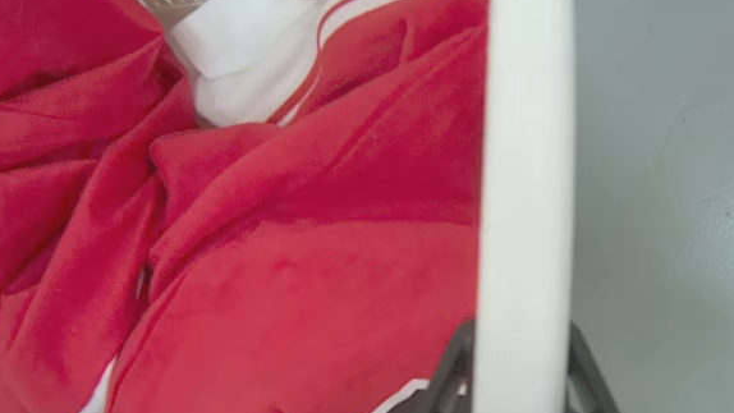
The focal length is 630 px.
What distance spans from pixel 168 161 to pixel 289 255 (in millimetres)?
66

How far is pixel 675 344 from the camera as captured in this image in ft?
0.622

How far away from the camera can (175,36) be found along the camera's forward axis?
24.2 centimetres

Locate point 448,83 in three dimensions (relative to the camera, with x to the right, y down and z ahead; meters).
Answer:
(0.022, -0.032, 0.169)

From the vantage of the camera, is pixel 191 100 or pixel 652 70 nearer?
pixel 652 70

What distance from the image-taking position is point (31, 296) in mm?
224

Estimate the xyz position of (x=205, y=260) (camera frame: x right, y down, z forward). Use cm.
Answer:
(-4.8, 1.7, 20.0)

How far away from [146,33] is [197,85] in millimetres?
22

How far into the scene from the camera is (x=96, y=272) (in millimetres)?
226

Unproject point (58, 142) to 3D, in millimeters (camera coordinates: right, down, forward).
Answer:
(-101, -20, 233)

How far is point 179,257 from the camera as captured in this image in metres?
0.207

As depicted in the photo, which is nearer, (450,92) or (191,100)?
(450,92)

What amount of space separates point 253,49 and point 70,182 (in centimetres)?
7.6

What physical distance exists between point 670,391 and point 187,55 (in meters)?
0.205

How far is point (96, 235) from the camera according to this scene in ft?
0.736

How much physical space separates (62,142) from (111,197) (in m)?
0.024

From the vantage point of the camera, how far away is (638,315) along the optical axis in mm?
195

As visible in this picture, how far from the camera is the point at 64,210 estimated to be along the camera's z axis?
0.773 ft

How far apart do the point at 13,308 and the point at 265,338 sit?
98 mm

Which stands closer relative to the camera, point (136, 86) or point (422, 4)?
point (422, 4)

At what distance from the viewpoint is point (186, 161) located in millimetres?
220
